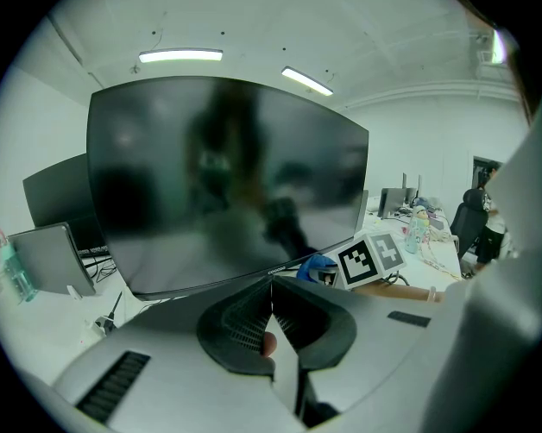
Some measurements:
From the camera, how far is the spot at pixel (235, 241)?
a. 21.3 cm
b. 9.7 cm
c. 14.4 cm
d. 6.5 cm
a. 21.3 cm
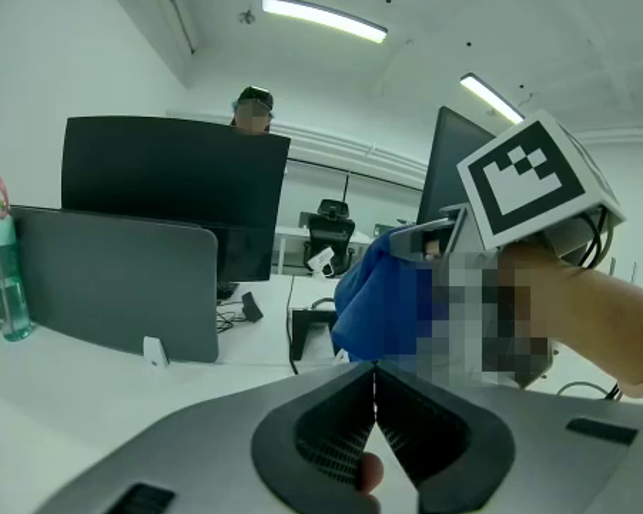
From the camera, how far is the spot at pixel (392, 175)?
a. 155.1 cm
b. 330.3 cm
b. 330.3 cm
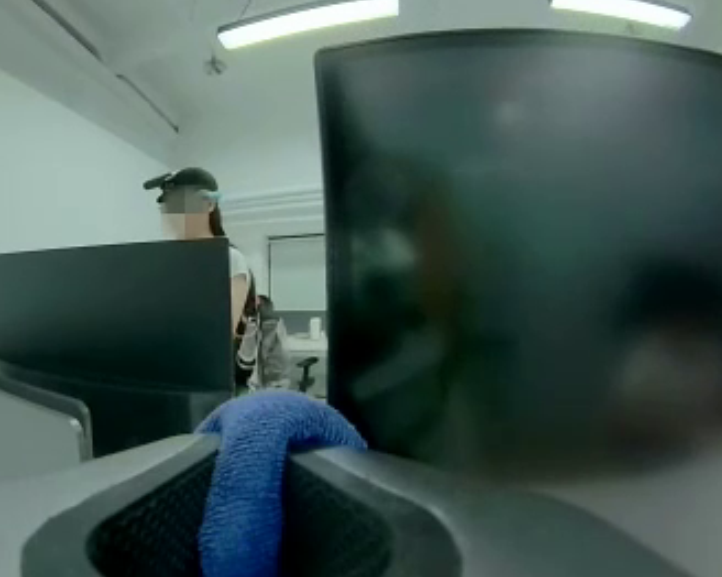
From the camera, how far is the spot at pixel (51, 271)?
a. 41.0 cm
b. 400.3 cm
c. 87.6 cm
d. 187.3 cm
a. 41.0 cm
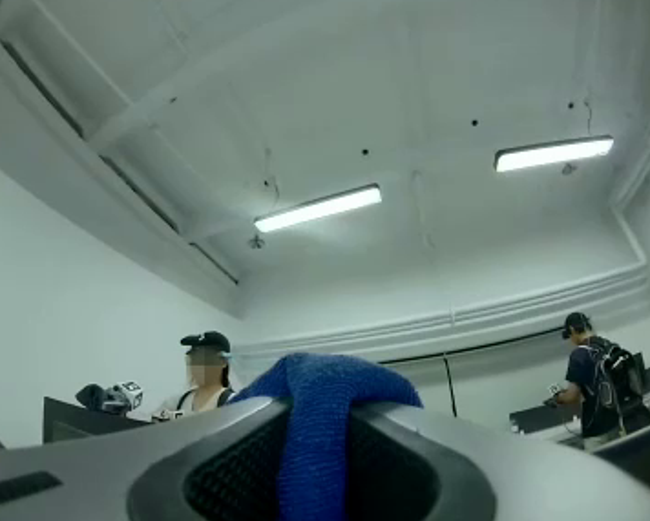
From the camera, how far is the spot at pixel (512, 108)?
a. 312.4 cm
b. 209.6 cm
b. 209.6 cm
